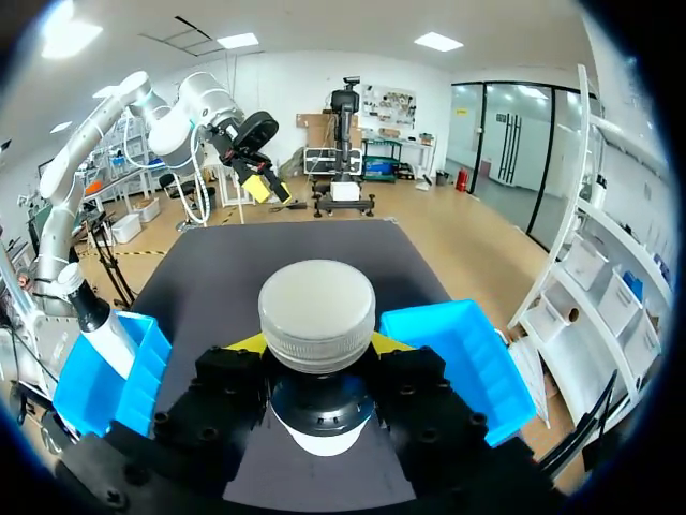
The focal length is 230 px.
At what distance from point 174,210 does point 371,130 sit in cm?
375.5

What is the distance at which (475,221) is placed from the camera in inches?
103.15

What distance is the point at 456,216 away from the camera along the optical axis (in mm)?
2722

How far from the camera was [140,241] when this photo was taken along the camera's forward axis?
193.1 cm

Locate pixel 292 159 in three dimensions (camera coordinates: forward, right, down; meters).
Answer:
(3.896, -0.708, -1.690)

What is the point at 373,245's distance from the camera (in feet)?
1.935

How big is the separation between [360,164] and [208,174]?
2.784m

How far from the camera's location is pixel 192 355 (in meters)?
0.286

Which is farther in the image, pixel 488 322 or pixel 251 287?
pixel 251 287

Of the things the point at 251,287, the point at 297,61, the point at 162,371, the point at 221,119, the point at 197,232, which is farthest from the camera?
the point at 297,61

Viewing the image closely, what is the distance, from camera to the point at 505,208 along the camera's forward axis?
286.9 centimetres

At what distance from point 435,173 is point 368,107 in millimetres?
1854

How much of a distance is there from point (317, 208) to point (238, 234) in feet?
6.387

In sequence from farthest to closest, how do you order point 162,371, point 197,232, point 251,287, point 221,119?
1. point 197,232
2. point 251,287
3. point 221,119
4. point 162,371

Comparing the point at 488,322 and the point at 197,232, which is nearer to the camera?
the point at 488,322

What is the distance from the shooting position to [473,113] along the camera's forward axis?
10.693ft

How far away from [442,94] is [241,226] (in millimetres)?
5205

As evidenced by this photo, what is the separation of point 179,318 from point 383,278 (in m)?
0.423

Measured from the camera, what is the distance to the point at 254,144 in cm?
36.2

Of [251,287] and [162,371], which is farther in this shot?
[251,287]

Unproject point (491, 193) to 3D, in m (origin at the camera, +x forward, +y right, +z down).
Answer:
(3.209, 2.864, -1.027)

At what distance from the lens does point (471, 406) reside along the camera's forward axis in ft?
0.726

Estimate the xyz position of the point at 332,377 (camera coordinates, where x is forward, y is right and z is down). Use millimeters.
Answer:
(80, 1, 50)
